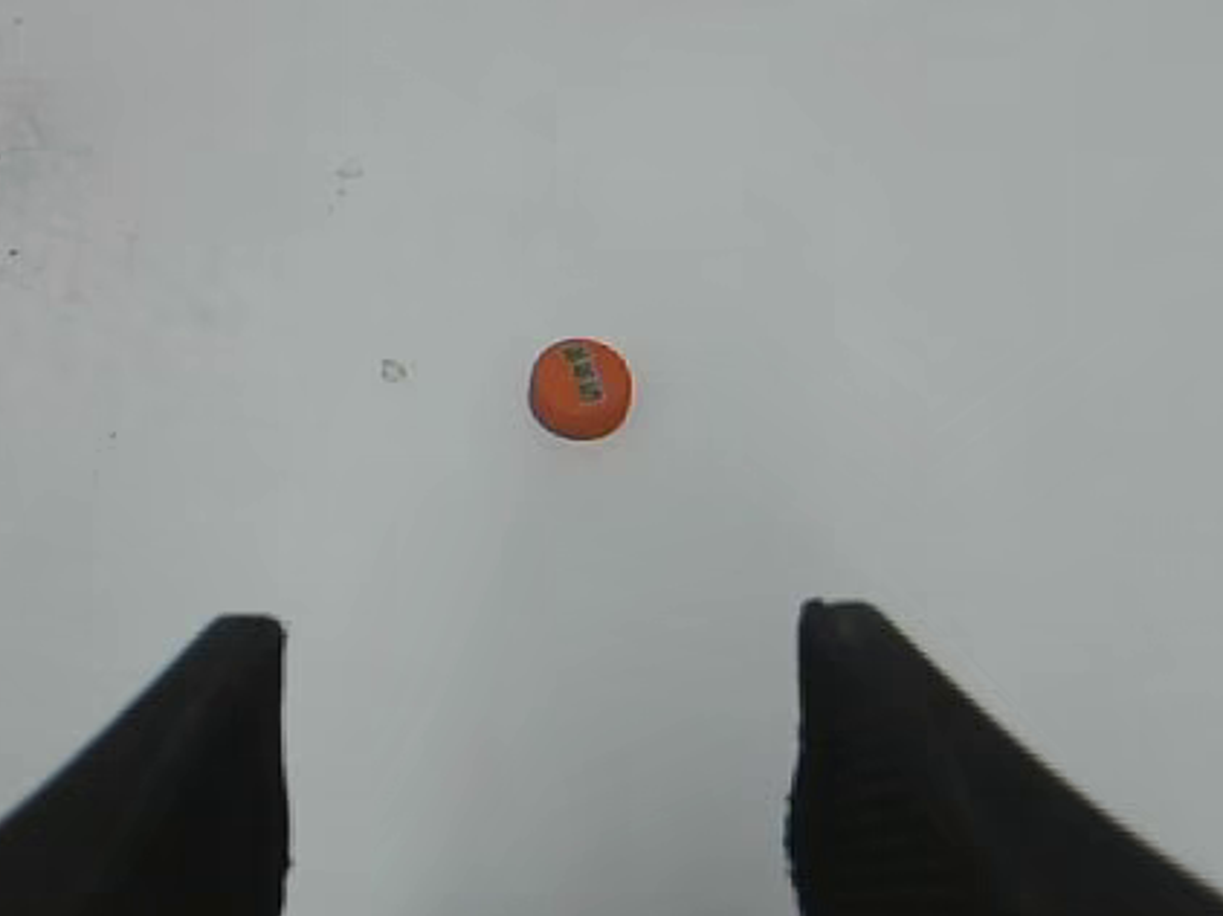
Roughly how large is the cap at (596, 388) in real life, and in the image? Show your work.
Physical size ≈ 3.0 cm
Endpoints: (528, 388), (633, 388)
Apparent size = 633 − 528 = 105 px
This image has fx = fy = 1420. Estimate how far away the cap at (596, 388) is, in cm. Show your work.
Distance from the camera = focal length × physical size / apparent size = 1420 × 3.0 / 105 = 40.6 cm
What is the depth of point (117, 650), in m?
0.356
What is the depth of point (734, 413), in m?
0.415
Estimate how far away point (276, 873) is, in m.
0.113
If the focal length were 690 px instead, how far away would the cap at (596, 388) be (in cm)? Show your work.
Distance from the camera = focal length × physical size / apparent size = 690 × 3.0 / 105 = 19.7 cm
